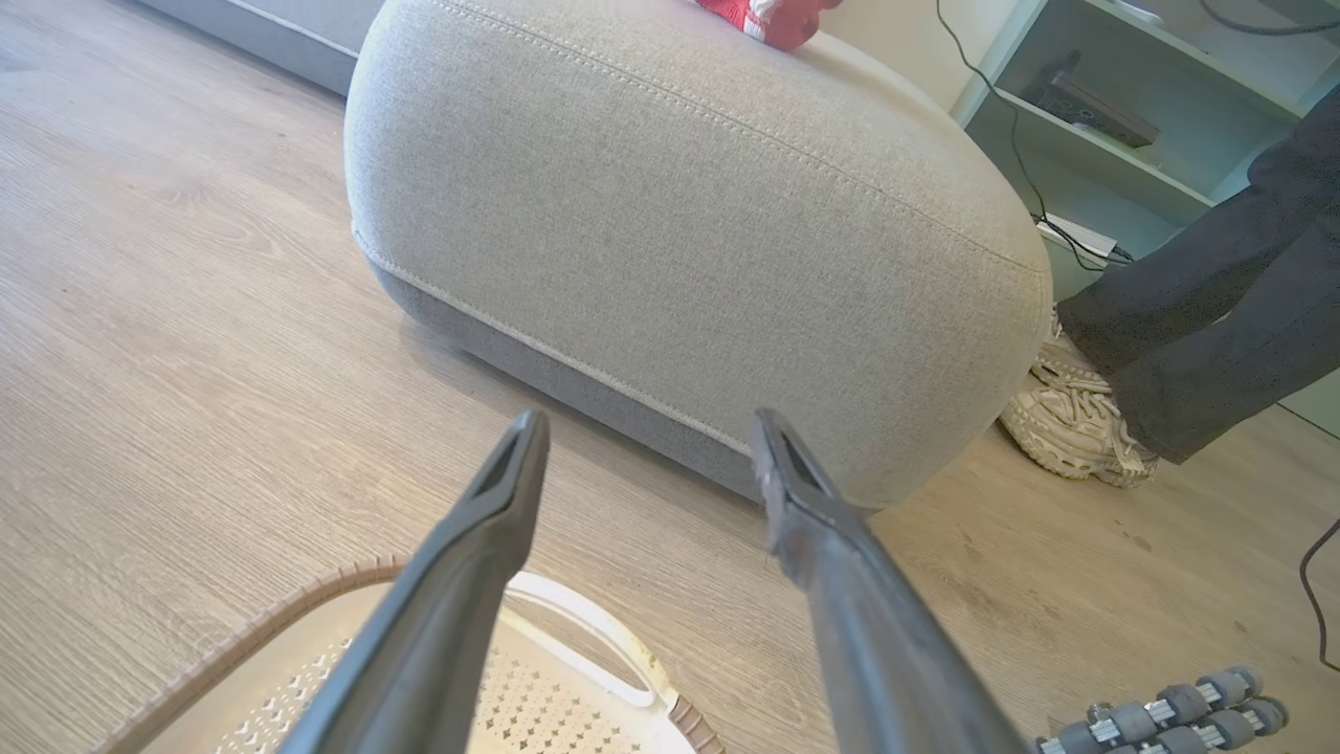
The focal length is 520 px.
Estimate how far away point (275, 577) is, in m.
0.353
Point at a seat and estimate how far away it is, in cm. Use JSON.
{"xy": [680, 211], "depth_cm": 34.7}
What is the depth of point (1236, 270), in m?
0.724
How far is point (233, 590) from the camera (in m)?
0.339
